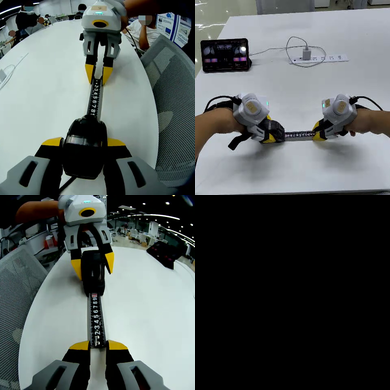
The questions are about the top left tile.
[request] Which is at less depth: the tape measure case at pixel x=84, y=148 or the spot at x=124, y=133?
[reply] tape measure case at pixel x=84, y=148
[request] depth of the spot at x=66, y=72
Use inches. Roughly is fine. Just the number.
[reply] 9
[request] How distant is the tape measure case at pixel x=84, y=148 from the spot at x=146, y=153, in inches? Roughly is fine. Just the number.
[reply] 6
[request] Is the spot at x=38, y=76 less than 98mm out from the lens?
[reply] No
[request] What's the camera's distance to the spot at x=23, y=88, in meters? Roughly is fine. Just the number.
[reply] 0.20
